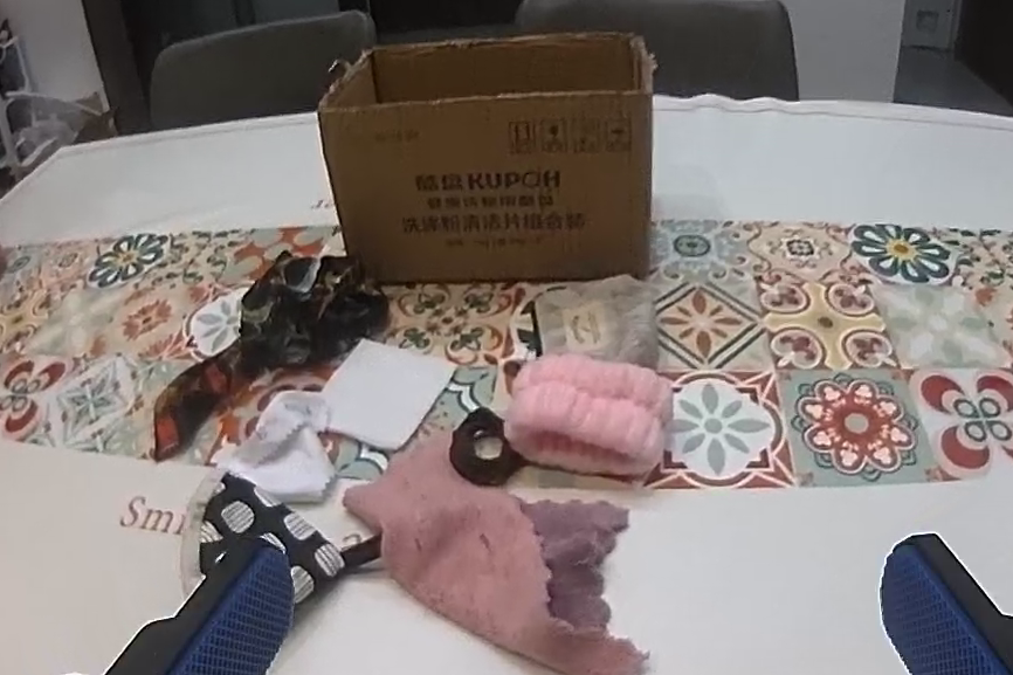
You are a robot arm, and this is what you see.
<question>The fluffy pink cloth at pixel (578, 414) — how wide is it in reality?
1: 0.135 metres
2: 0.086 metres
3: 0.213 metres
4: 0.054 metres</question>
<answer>2</answer>
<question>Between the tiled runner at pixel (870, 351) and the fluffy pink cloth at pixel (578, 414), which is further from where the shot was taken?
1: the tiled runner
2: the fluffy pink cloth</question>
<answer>1</answer>
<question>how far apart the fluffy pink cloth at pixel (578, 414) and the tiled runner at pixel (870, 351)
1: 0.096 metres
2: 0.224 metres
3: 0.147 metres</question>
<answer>2</answer>
